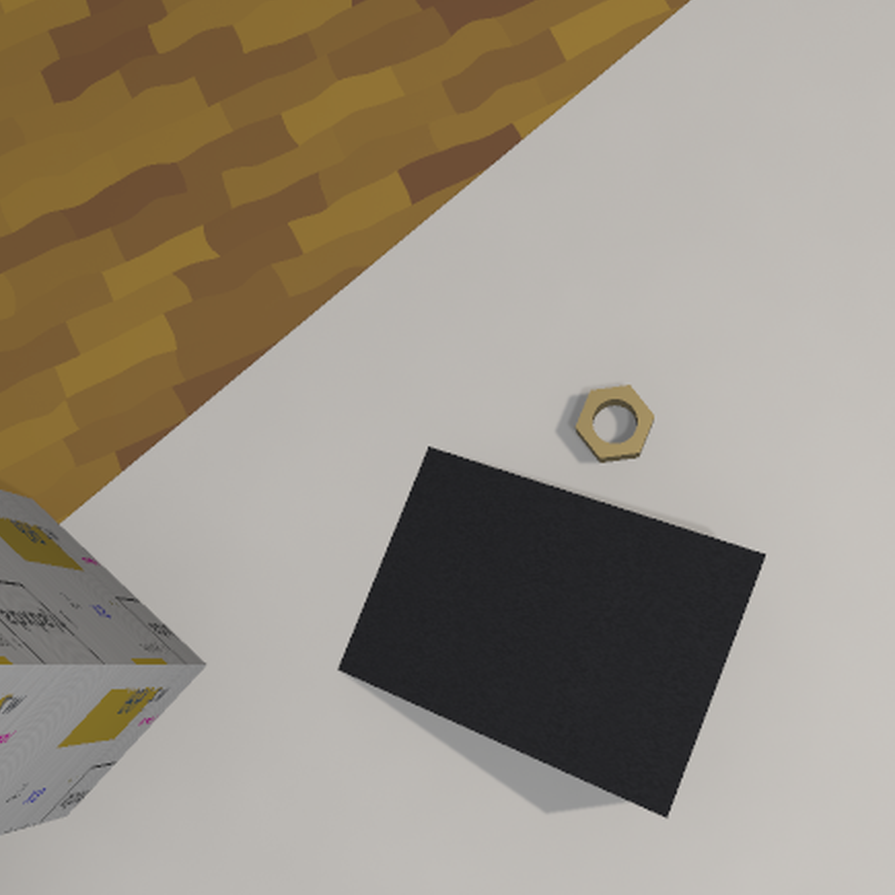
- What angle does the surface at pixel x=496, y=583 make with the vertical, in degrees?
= 61
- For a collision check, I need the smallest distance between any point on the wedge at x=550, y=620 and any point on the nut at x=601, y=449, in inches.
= 0.5
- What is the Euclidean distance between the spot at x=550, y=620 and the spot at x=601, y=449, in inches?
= 2.1
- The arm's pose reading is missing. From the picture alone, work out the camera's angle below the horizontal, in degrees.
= 79
